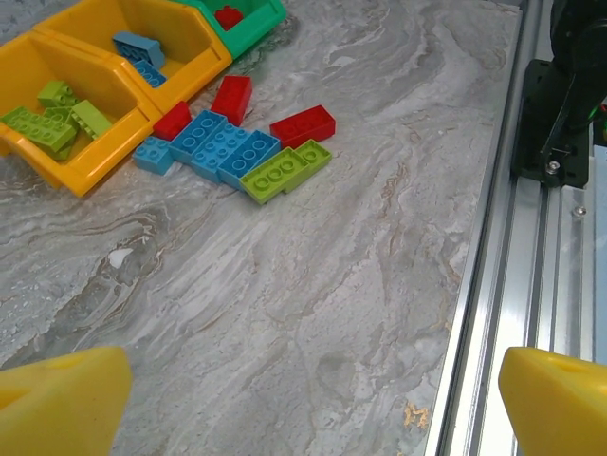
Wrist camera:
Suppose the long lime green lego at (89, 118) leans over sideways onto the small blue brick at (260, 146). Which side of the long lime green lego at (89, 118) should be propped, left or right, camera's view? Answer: right
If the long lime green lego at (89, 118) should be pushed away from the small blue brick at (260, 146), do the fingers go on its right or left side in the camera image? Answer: right
